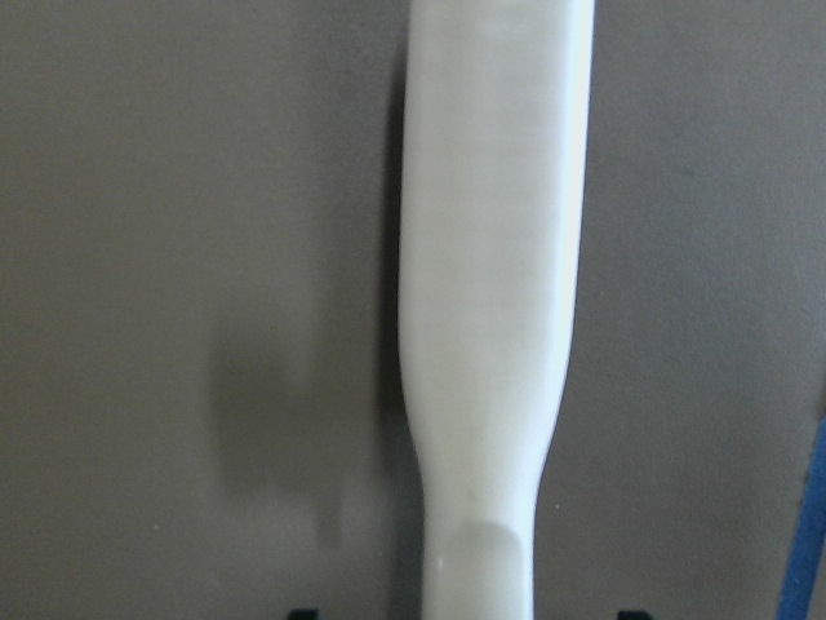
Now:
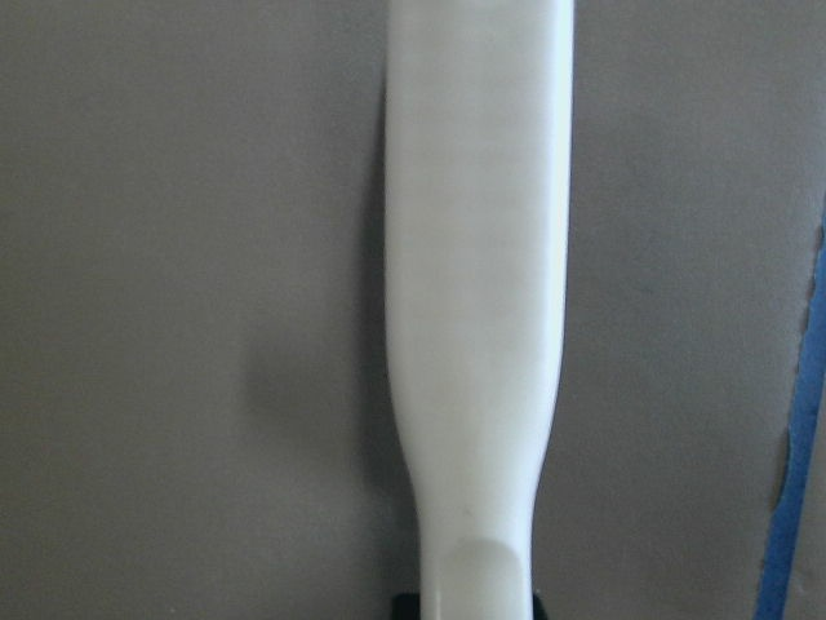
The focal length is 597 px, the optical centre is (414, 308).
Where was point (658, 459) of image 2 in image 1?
[696, 365]
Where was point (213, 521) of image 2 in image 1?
[200, 431]
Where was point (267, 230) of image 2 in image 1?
[255, 103]
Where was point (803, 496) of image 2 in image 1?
out of view
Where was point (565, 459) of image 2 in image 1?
[592, 365]
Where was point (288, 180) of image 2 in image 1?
[278, 44]
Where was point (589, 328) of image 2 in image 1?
[622, 218]
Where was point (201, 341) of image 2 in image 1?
[182, 231]
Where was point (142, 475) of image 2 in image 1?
[120, 382]
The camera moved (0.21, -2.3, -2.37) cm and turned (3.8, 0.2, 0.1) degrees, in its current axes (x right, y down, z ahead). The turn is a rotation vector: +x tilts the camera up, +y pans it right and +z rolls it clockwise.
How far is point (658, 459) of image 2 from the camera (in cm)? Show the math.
Match in image 1: (696, 365)
Lens distortion: small
Without the rotation = (696, 365) rotated by (-3.8, -0.2, -0.1) degrees = (696, 405)
Shift in y = 405 - 459 = -54 px
Pixels from centre = 405 - 308 = 97 px
Depth = (focal length * move down - pixels from centre * move ahead) / shift = (597 * (-2.3) - 97 * (-2.37)) / (-54) = (-1373.1 - (-229.89)) / (-54) = -1143.21 / (-54) = 21.2 cm
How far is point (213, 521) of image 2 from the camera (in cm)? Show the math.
Match in image 1: (200, 431)
Lens distortion: small
Without the rotation = (200, 431) rotated by (-3.8, -0.2, -0.1) degrees = (194, 473)
Shift in y = 473 - 521 = -48 px
Pixels from centre = 473 - 308 = 165 px
Depth = (focal length * move down - pixels from centre * move ahead) / shift = (597 * (-2.3) - 165 * (-2.37)) / (-48) = (-1373.1 - (-391.05)) / (-48) = -982.05 / (-48) = 20.5 cm
